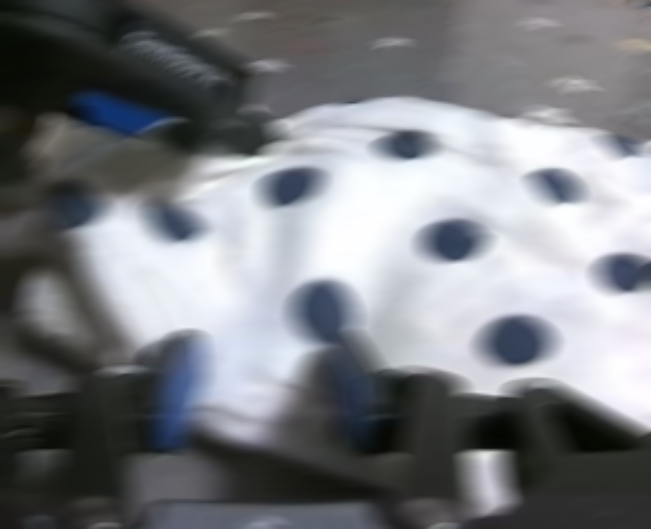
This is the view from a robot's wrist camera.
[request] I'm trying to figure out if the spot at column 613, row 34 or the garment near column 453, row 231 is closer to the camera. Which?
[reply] garment near column 453, row 231
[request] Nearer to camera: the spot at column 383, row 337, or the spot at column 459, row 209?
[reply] spot at column 383, row 337
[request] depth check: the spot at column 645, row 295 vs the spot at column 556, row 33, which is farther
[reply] spot at column 556, row 33
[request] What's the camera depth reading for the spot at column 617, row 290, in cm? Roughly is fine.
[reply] 18
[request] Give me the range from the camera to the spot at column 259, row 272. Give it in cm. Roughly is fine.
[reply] 18
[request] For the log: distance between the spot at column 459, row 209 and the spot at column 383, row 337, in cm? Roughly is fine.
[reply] 6
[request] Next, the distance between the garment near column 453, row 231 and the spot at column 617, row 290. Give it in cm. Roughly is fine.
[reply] 6
